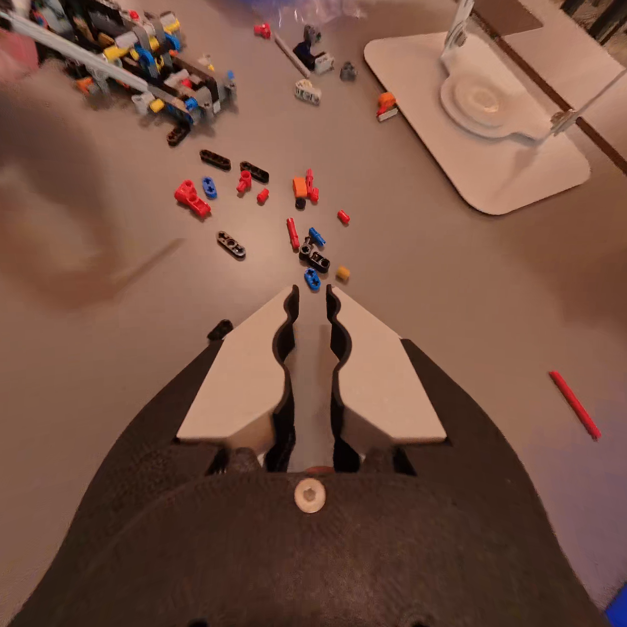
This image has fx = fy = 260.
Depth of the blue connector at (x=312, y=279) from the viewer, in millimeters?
176 mm

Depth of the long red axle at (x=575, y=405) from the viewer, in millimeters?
180 mm

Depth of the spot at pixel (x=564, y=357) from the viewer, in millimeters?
194 mm

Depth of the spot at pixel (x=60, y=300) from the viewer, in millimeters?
151 mm

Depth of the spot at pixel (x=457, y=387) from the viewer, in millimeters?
76 mm

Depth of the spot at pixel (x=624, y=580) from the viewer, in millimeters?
152 mm

